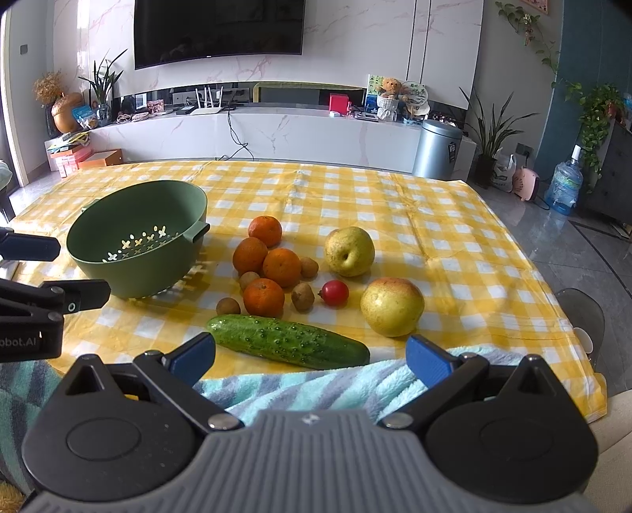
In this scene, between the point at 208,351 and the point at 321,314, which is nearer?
the point at 208,351

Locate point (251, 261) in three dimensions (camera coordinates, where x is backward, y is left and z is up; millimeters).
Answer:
(-344, 70, 6)

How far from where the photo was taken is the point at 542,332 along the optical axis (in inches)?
12.10

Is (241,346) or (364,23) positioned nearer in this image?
(241,346)

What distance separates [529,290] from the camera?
1.221ft

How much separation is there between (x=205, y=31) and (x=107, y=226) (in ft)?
5.949

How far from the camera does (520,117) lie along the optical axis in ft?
5.292

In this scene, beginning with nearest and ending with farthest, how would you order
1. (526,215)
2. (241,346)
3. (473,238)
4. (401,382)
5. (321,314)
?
(401,382) → (241,346) → (321,314) → (473,238) → (526,215)

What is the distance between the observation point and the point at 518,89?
1511 mm

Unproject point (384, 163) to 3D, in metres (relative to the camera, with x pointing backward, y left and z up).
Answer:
(-1.782, -0.469, 0.658)

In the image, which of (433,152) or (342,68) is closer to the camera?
(433,152)

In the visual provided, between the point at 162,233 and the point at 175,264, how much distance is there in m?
0.151

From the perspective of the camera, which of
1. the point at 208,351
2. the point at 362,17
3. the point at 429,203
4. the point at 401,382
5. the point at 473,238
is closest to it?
the point at 208,351

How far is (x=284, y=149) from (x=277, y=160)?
8.5cm

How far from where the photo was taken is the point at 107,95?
64.41 inches

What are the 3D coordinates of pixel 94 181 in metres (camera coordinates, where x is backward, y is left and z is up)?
(-0.593, 0.560, 0.219)

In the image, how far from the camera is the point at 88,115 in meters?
1.603

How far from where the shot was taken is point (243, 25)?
1365 mm

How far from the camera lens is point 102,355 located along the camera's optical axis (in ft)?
0.818

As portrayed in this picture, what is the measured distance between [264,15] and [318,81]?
588 millimetres

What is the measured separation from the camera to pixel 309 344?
0.827 feet

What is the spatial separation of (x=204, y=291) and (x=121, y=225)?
0.617 feet

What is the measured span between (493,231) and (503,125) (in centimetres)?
165.3
